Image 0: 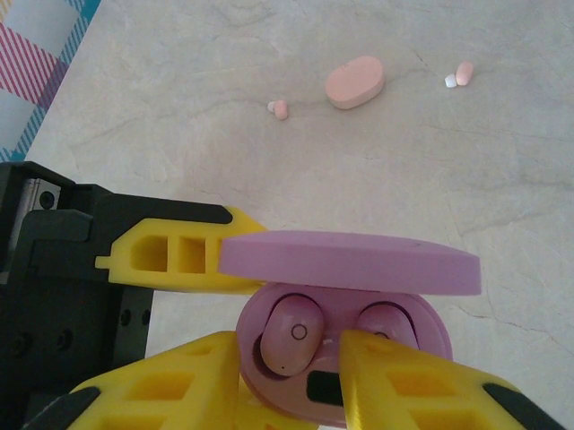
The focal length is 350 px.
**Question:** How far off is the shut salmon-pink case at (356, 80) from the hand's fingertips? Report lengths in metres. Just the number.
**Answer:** 0.316

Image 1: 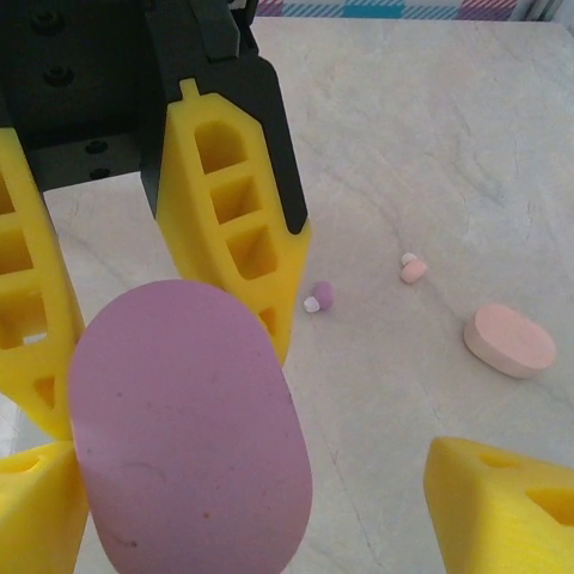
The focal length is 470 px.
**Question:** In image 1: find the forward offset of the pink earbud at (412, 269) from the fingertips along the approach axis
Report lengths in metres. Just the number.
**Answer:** 0.271

